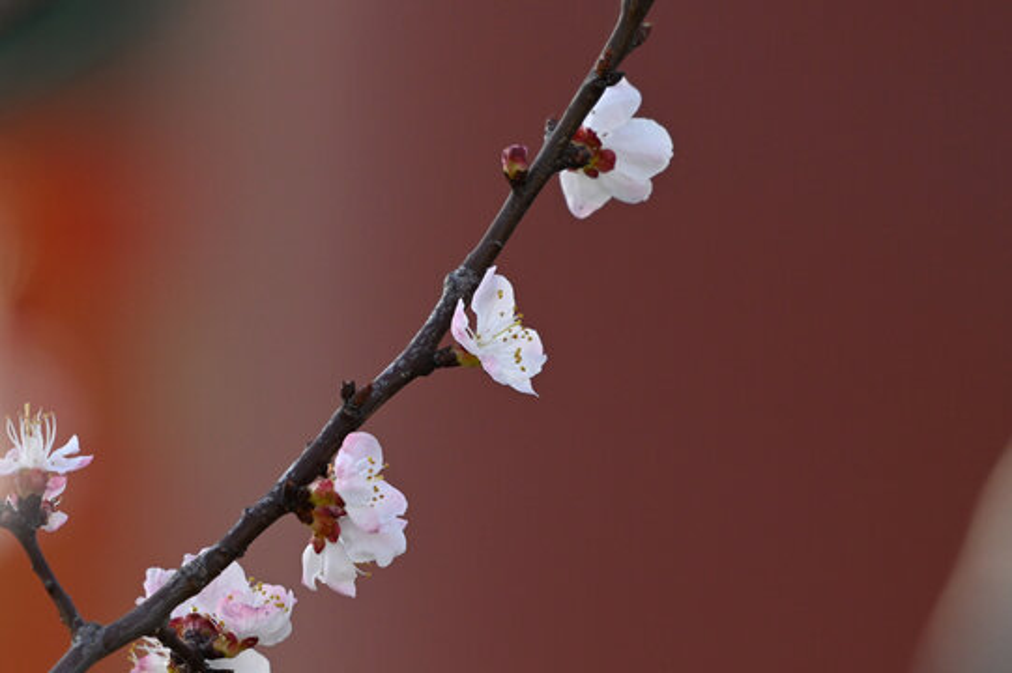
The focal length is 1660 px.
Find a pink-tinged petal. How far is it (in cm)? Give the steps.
Pixel: (515, 359)
Endpoints: (494, 380), (537, 333)
Apparent size = sqrt((537 - 494)^2 + (380 - 333)^2) = 64 px
True size: about 1.1 cm
Distance from the camera = focal length * true size / apparent size = 1660 * 1.1 / 64 = 28.5 cm
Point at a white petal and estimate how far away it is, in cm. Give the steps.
Pixel: (358, 468)
Endpoints: (350, 505), (363, 432)
Apparent size = sqrt((363 - 350)^2 + (505 - 432)^2) = 74 px
True size: about 1.2 cm
Distance from the camera = focal length * true size / apparent size = 1660 * 1.2 / 74 = 26.9 cm
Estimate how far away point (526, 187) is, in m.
0.255
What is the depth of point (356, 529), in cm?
26.9
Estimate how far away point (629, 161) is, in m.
0.293
